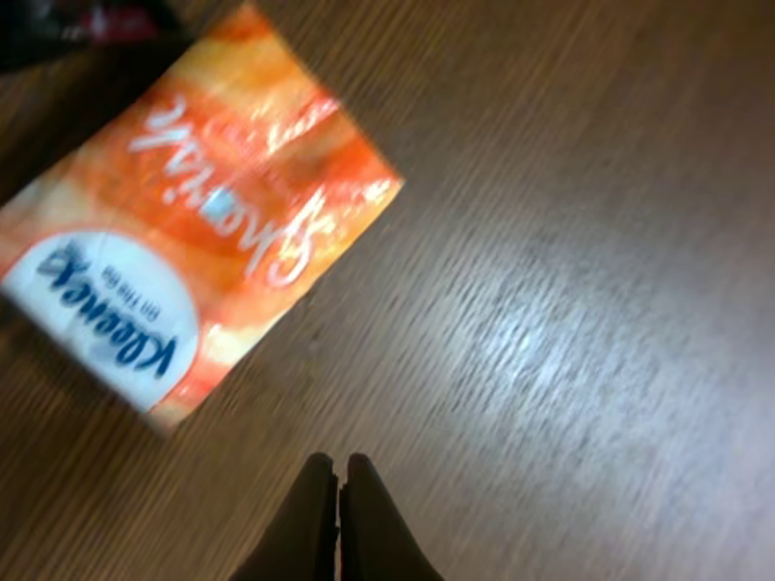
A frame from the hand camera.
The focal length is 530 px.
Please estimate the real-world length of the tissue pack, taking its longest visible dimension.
It's 2.9 inches long.

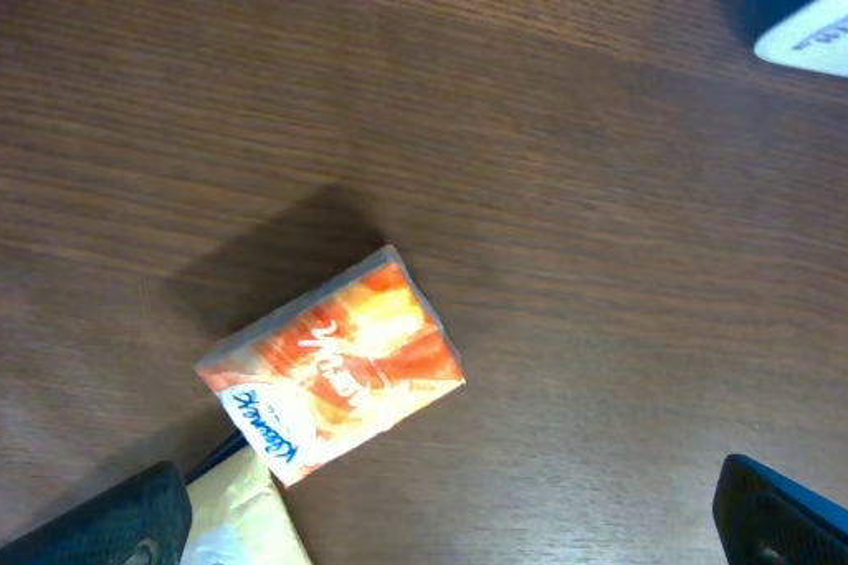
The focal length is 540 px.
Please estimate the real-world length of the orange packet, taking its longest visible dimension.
It's 2.9 inches long.

